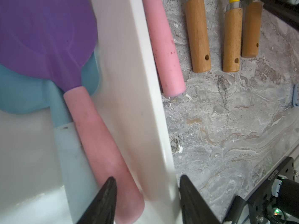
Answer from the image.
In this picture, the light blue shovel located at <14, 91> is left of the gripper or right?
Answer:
left
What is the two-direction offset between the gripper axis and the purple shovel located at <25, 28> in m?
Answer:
left: 0.081 m, up: 0.087 m
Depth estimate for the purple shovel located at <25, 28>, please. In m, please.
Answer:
0.094 m
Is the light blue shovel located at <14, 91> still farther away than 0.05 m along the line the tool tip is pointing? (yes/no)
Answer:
no
